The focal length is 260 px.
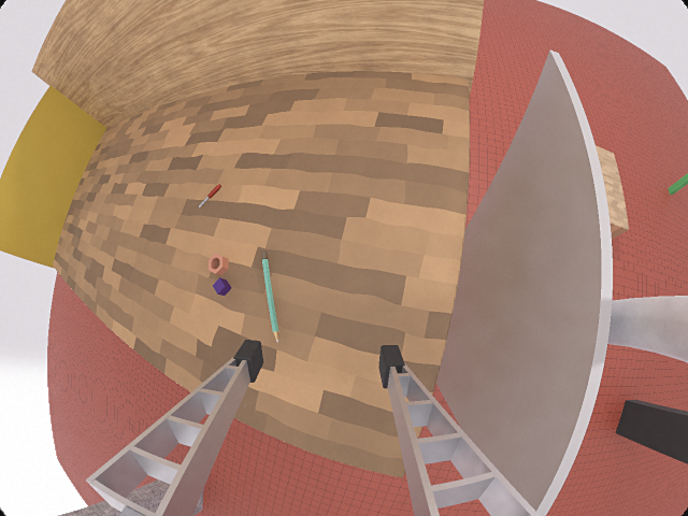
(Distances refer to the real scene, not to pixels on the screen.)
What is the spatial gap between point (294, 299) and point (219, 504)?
78.20 inches

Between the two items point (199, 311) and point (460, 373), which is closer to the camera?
point (199, 311)

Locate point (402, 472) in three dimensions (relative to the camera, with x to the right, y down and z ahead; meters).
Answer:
(0.084, 0.306, 0.284)

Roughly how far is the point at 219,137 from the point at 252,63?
20.6 cm

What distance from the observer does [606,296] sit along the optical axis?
0.602 feet

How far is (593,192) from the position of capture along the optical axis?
214 millimetres

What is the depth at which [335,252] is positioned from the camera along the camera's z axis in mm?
388

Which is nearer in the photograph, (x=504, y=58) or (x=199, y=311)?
(x=199, y=311)

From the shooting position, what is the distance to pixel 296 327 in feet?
1.223

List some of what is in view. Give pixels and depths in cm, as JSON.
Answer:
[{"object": "nut", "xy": [216, 261], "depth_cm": 42.8}, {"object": "pencil", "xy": [270, 294], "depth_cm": 38.5}, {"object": "block", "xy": [221, 286], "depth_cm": 39.6}, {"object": "plug", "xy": [211, 195], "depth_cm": 46.8}]

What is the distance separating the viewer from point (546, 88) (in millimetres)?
323

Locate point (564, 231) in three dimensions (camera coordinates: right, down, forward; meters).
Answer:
(0.319, -0.038, 0.288)

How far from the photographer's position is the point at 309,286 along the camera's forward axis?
1.260 ft

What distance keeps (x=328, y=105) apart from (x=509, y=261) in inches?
20.38

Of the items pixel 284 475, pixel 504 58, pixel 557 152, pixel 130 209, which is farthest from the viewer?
pixel 504 58

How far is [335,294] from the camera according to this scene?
37.2 centimetres

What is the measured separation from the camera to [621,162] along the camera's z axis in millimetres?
1079

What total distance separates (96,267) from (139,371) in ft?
5.126
